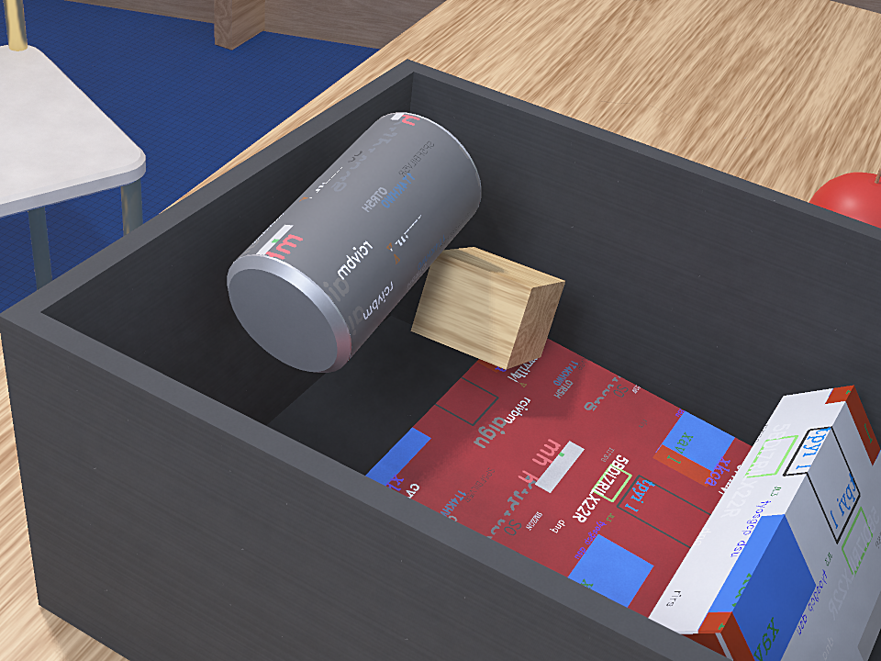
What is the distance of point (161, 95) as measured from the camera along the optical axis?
2.833m

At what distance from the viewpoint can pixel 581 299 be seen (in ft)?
2.327

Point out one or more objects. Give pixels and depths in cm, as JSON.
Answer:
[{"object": "can", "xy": [354, 242], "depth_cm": 54.7}]

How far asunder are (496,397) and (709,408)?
0.462 feet

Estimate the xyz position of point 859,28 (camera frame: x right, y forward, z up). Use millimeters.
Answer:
(412, 1248, 297)

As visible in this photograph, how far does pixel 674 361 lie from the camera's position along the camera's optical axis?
2.286 feet

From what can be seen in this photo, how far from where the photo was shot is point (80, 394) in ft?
1.599

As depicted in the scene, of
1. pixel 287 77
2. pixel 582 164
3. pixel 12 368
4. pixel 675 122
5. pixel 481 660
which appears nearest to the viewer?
pixel 481 660

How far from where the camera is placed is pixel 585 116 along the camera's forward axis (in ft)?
3.421

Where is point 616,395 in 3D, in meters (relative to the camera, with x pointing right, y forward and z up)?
(0.090, 0.647, -0.033)

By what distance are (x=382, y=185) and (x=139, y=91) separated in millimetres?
2406

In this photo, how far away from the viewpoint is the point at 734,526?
556 millimetres

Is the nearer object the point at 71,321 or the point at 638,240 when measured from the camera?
the point at 71,321

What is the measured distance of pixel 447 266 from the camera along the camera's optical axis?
24.40 inches

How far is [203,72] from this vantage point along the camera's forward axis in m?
2.940

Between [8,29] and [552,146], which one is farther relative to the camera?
[8,29]

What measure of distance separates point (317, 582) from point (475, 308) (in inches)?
7.55

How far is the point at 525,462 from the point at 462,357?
17.6 centimetres
